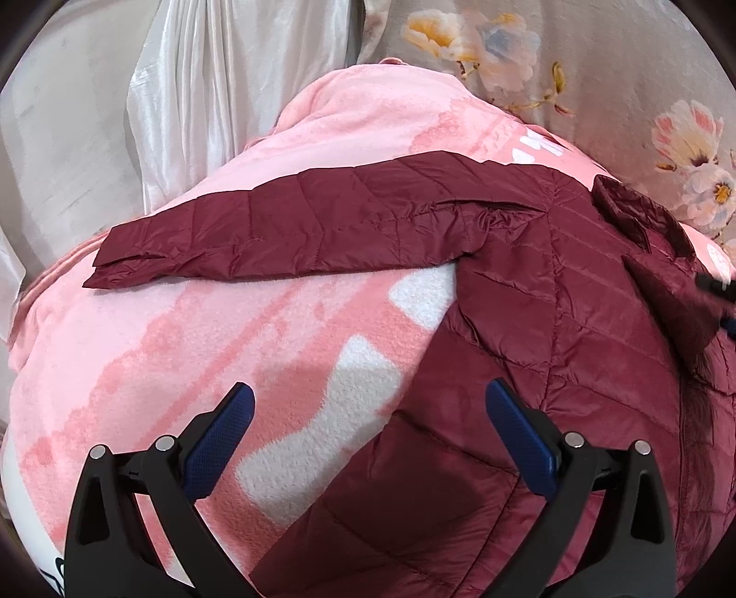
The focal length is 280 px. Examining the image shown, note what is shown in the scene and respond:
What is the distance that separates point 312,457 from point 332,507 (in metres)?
0.033

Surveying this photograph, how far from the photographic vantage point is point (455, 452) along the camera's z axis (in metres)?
0.116

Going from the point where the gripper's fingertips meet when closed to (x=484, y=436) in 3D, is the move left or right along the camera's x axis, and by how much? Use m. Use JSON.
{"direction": "right", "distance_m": 0.059}

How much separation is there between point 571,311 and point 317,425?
0.191 meters

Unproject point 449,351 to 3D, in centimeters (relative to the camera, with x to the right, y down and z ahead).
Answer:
(4.8, 3.1, 16.0)

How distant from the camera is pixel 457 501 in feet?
0.323

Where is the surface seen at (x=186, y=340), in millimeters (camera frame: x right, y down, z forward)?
(-127, 29, 167)

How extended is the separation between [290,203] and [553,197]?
0.302 m

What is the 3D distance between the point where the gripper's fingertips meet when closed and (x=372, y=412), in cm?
3.2

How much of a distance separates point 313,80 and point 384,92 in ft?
0.546

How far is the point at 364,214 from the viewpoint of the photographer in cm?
23.3

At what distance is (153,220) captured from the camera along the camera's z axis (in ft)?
0.783

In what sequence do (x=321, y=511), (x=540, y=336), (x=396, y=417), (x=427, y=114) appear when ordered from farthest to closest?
(x=427, y=114)
(x=540, y=336)
(x=396, y=417)
(x=321, y=511)

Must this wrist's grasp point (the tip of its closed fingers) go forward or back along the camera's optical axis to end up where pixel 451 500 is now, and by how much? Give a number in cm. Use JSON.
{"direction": "back", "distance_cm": 3.1}

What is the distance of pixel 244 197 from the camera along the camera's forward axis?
267 millimetres

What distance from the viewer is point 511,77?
0.393m

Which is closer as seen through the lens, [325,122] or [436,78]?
[325,122]

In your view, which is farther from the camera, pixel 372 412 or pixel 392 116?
pixel 392 116

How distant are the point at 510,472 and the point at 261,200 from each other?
0.979 feet

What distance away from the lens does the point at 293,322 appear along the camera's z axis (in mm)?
180

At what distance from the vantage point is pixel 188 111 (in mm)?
258

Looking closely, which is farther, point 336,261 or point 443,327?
point 336,261

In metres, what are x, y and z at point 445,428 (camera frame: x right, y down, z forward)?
(0.038, 0.064, 0.125)

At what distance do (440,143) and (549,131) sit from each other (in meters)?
0.335

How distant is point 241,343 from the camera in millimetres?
168

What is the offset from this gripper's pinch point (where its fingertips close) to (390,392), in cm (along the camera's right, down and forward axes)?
(1.3, 1.8, 2.3)

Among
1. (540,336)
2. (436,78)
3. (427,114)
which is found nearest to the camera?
(540,336)
